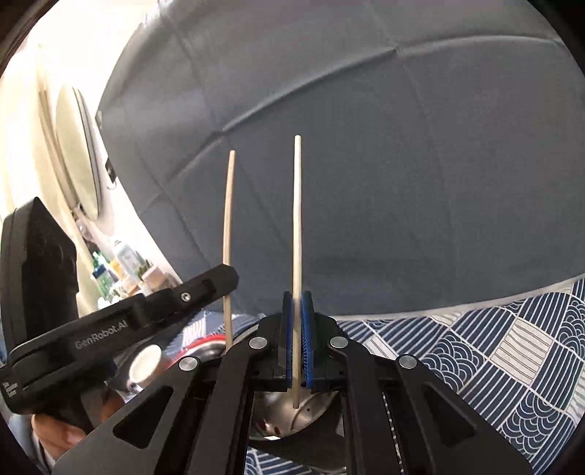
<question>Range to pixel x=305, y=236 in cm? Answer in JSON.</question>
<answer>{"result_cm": 27.7}</answer>
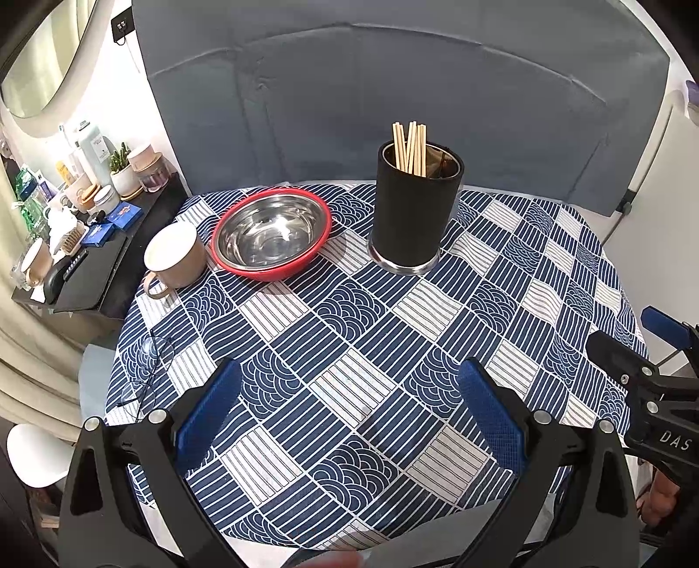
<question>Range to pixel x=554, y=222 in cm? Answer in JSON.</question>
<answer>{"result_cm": 47.1}</answer>
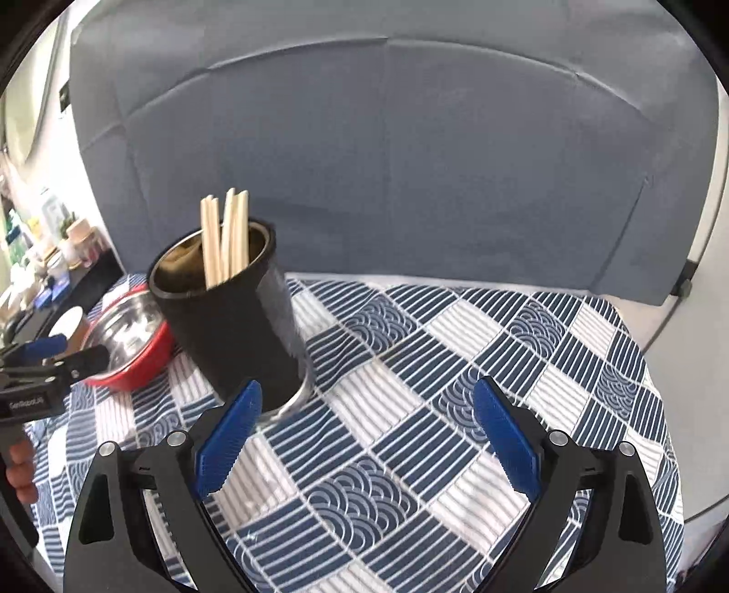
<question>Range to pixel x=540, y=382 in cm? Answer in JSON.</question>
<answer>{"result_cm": 26.4}</answer>
